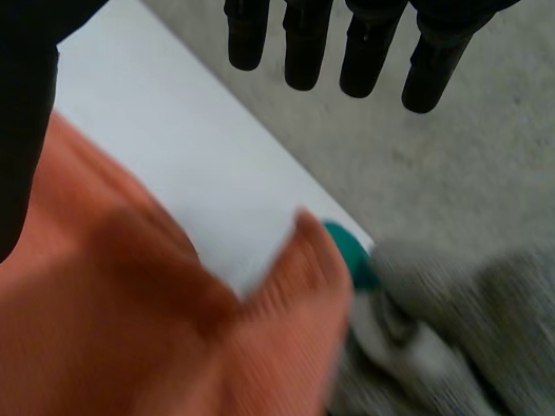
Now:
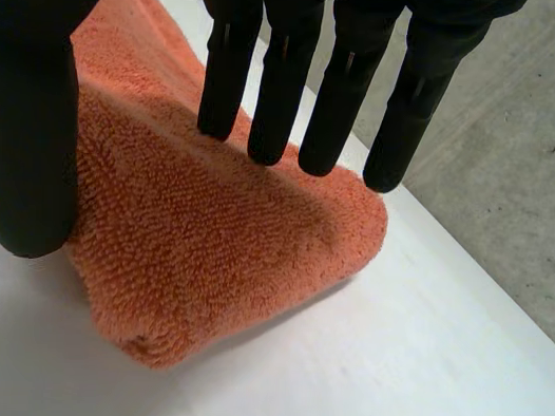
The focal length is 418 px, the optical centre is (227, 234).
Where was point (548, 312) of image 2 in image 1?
[272, 116]
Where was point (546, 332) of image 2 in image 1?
[272, 133]
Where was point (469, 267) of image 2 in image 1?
[204, 83]
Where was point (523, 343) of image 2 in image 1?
[234, 134]
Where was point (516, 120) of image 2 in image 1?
out of view
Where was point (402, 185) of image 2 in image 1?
[154, 16]
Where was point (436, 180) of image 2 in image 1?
[182, 8]
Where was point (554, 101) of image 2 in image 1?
out of view
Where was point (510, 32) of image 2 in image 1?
out of view
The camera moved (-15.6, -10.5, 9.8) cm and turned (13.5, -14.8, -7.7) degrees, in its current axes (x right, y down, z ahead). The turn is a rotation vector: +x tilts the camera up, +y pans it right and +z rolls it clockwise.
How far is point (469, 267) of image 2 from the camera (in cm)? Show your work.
Match in image 1: (204, 83)
Lens distortion: small
With the camera's turn undone = (204, 83) rotated by (-13.5, 14.8, 7.7) degrees = (325, 191)
Shift in x = 325 − 469 = -144 px
Pixels from centre = 325 − 227 = 98 px
Depth = (focal length × move right − pixels from centre × move ahead) ÷ shift = (418 × (-15.6) − 98 × 9.8) ÷ (-144) = (-6520.8 − 960.4) ÷ (-144) = -7481.2 ÷ (-144) = 52.0 cm
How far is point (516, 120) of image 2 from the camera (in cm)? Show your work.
Match in image 1: out of view, so can't triangulate
Depth ≈ 51.9 cm
